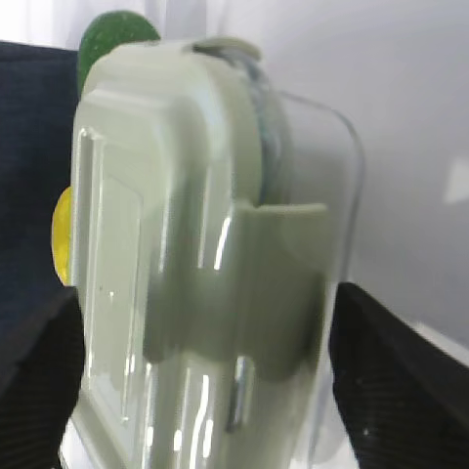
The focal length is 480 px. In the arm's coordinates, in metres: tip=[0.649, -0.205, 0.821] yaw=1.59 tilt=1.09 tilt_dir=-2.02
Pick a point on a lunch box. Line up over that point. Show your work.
Lunch box: at (187, 263)
Where the gripper would land: (203, 317)
Offset right in the image ~ 0.013 m (as if seen from straight overhead; perspective puts the point's pixel left of the landing spot)
Offset up in the image ~ 0.016 m
Image right, in the arm's axes = (cos(yaw), sin(yaw)) = (cos(1.59), sin(1.59)) = (-0.019, 1.000)
Image up, in the arm's axes = (-sin(yaw), cos(yaw)) = (-1.000, -0.019)
Move = offset right * image right + offset up * image up = 0.013 * (-0.019, 1.000) + 0.016 * (-1.000, -0.019) = (-0.016, 0.013) m
Goal = tip + move = (0.649, -0.205) + (-0.016, 0.013) = (0.633, -0.192) m
Distance to move = sqrt((-0.016)**2 + 0.013**2) = 0.021 m
Lined up already (within 0.02 m)? 0.021 >= 0.02, so no
